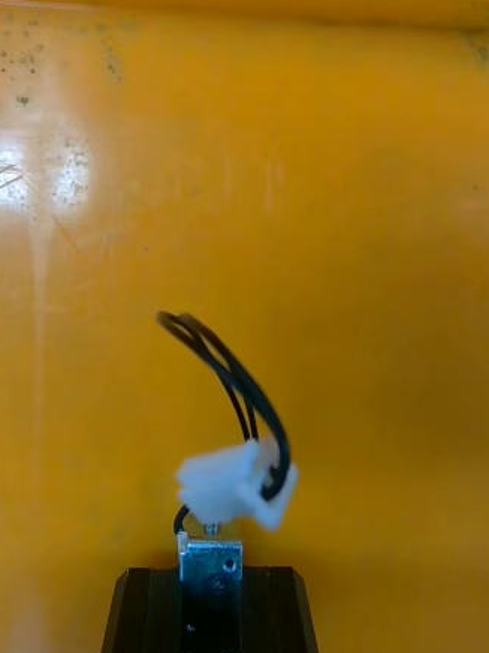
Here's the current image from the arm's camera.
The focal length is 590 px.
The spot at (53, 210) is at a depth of 3.8 in.
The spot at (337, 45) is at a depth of 3.8 in.
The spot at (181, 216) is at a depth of 3.9 in.
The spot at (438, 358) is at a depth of 4.1 in.
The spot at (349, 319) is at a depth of 4.0 in.
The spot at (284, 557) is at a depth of 4.2 in.
